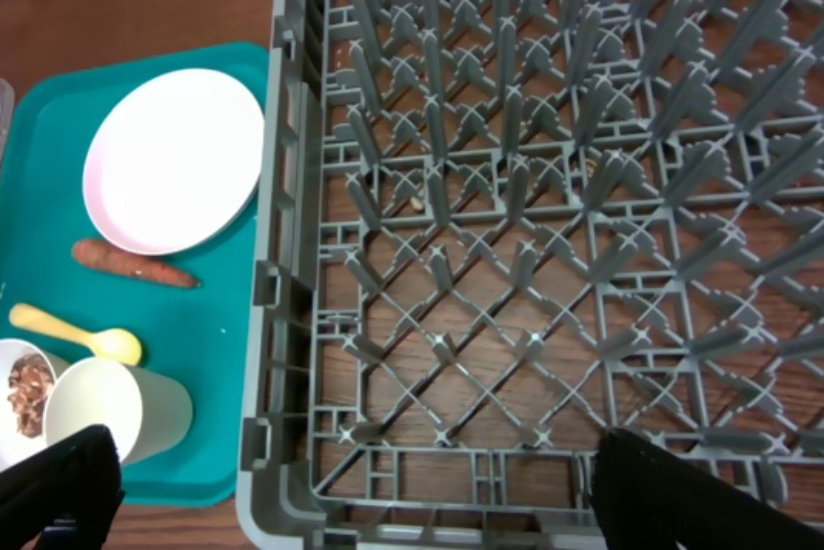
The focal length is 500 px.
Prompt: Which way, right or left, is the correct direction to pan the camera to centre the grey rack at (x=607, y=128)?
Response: right

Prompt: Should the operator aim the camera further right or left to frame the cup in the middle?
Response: left

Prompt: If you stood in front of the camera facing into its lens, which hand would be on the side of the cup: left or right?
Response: right

